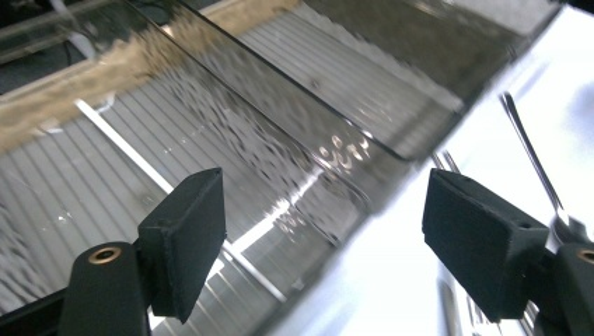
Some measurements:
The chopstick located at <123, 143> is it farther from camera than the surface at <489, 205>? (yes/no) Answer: Yes.
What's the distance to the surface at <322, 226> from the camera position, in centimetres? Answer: 22.2 centimetres.
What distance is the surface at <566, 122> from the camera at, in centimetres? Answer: 30.1 centimetres.
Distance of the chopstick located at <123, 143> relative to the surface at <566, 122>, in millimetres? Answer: 416 millimetres.
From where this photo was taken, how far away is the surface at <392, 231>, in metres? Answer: 0.227 metres.
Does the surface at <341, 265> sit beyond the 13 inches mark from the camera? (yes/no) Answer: No.
